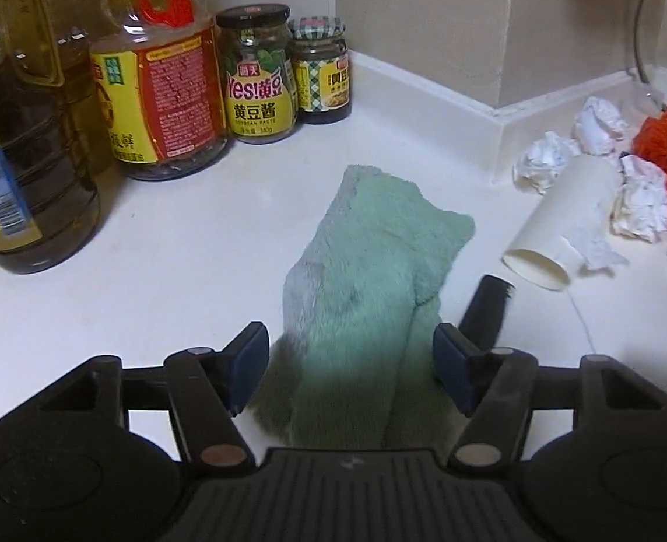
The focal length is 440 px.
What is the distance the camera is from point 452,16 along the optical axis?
0.974 feet

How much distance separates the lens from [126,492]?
0.171ft

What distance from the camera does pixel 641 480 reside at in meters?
0.05

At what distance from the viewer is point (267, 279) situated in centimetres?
26.7

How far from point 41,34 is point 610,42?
0.54 meters

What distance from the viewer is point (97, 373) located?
0.288ft

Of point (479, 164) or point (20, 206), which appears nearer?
point (20, 206)

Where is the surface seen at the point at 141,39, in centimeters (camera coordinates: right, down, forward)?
(-14.6, -16.8, 26.8)

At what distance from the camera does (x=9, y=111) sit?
20.2 cm

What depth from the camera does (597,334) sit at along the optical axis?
0.22 metres

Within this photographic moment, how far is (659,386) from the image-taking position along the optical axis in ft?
0.62

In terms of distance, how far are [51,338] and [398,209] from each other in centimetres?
24.0

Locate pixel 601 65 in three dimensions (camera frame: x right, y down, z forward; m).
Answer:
(0.298, -0.221, 0.374)

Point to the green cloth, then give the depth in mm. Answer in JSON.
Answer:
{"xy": [362, 276], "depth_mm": 218}

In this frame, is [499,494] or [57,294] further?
[57,294]

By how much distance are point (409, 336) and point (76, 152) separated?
26.4cm

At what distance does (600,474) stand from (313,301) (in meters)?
0.16
